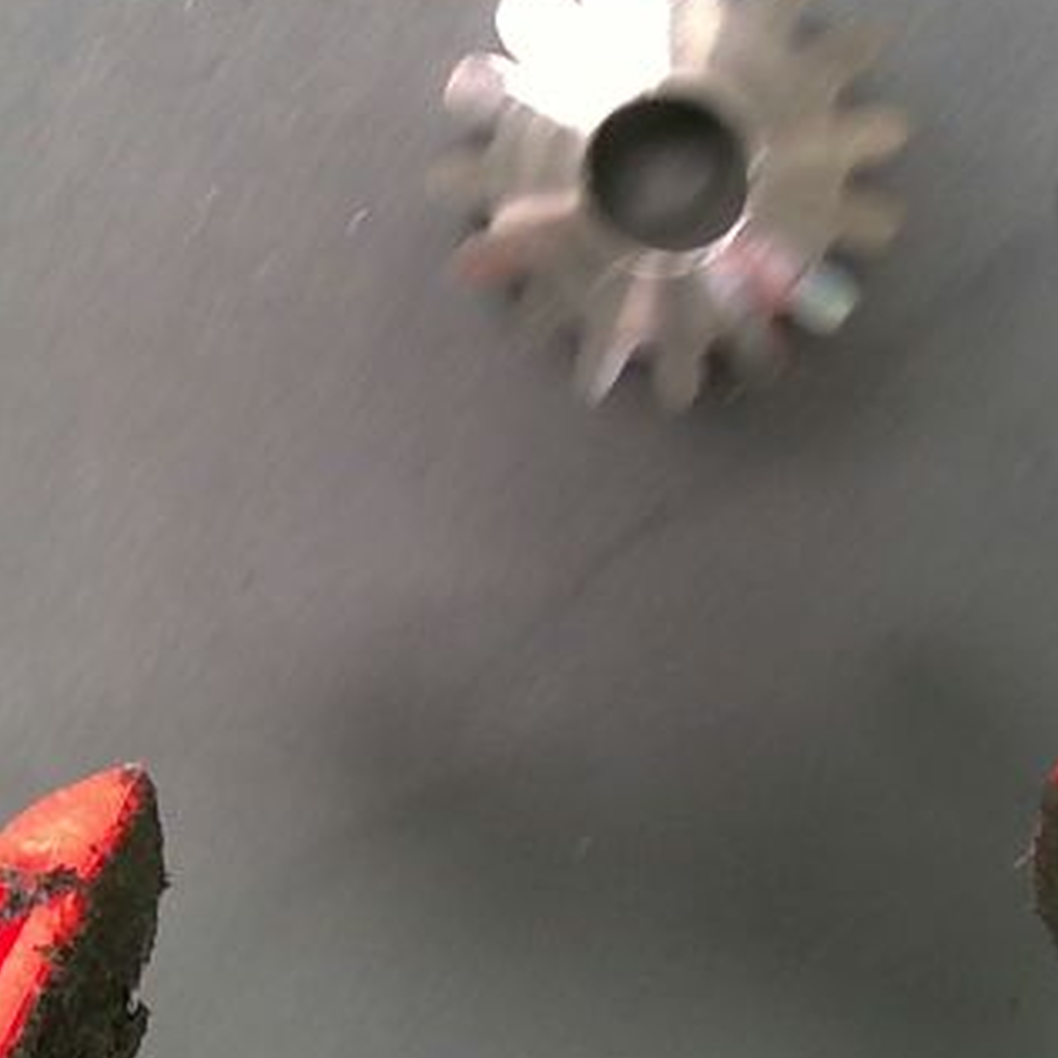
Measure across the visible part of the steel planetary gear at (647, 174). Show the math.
Actual span ≈ 3.9 cm
Endpoints: (474, 279), (864, 45)
Apparent span = sqrt((864 - 474)^2 + (279 - 45)^2) = 455 px
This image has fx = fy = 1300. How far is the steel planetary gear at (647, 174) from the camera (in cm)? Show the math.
Depth = focal length * actual span / apparent span = 1300 * 3.9 / 455 = 11.1 cm
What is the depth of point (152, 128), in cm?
13.8
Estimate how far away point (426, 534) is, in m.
0.15
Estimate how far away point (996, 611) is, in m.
0.15
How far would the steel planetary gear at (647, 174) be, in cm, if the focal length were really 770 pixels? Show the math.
Depth = focal length * actual span / apparent span = 770 * 3.9 / 455 = 6.6 cm
